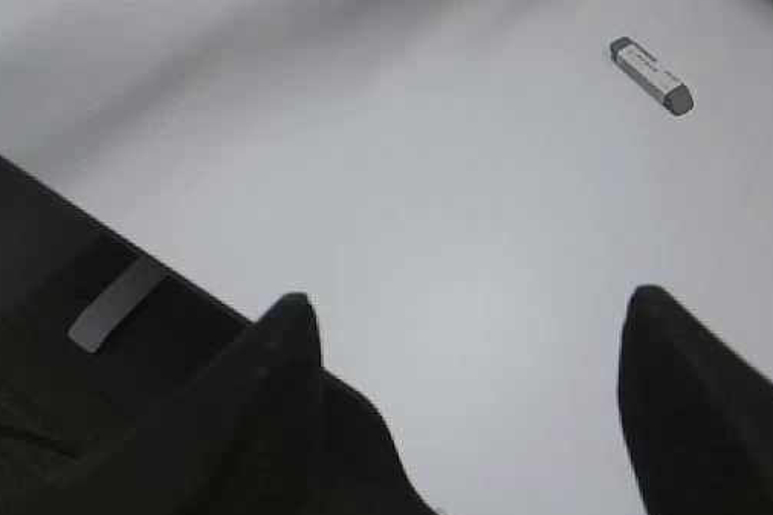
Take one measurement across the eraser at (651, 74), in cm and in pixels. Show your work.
True size ≈ 6.6 cm
Endpoints: (613, 41), (690, 109)
Apparent size = √((690 - 613)² + (109 - 41)²) = 103 px
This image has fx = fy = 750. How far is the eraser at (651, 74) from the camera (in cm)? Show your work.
Depth = focal length × true size / apparent size = 750 × 6.6 / 103 = 48.1 cm
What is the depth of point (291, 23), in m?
0.507
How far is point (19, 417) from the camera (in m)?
1.068
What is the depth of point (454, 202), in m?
0.419
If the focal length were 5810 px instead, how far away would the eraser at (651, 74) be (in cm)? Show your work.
Depth = focal length × true size / apparent size = 5810 × 6.6 / 103 = 372.3 cm
